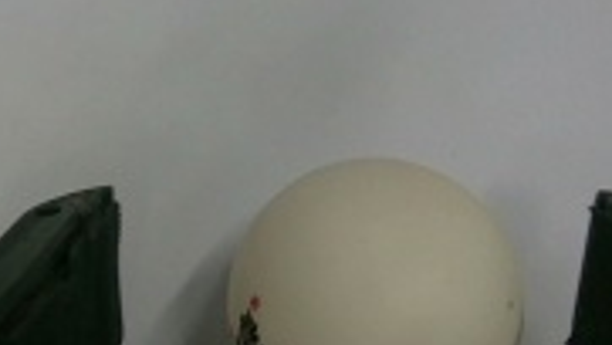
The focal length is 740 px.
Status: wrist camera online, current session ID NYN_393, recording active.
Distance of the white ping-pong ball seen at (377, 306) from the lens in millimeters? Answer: 85 mm
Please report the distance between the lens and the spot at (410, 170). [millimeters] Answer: 96 mm
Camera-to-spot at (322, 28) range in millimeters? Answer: 149 mm
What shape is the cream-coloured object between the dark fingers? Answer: It looks round, like a ball.
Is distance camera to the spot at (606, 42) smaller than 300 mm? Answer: yes
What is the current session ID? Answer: The current session ID is NYN_393.
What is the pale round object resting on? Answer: A plain light grey surface
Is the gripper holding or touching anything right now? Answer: No, nothing
